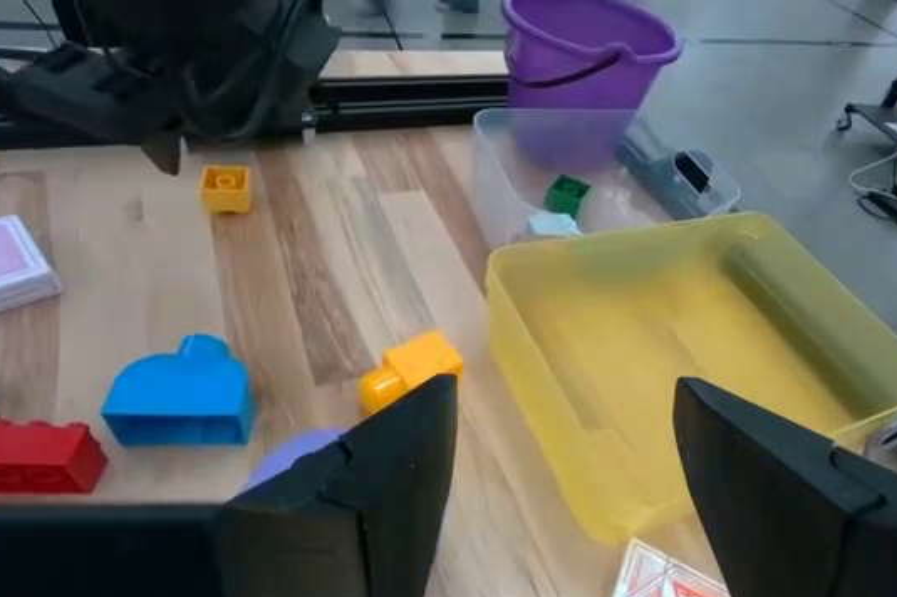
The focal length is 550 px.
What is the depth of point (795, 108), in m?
3.092
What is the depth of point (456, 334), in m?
0.382
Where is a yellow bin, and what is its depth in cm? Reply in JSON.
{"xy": [629, 309], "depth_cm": 43.2}
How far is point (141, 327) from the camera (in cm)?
33.7
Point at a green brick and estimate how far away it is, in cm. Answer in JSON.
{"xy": [567, 193], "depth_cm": 49.0}
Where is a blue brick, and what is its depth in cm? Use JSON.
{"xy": [178, 399], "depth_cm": 27.6}
